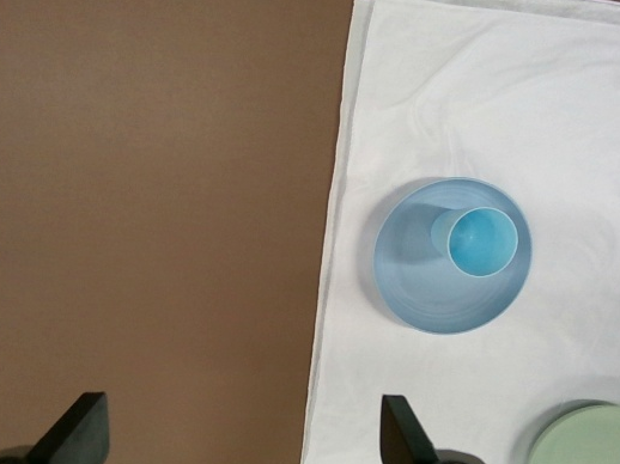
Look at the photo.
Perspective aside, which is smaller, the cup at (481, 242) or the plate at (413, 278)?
cup
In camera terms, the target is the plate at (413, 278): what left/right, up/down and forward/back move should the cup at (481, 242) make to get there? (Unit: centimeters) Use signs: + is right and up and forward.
[-6.6, -4.5, 4.7]
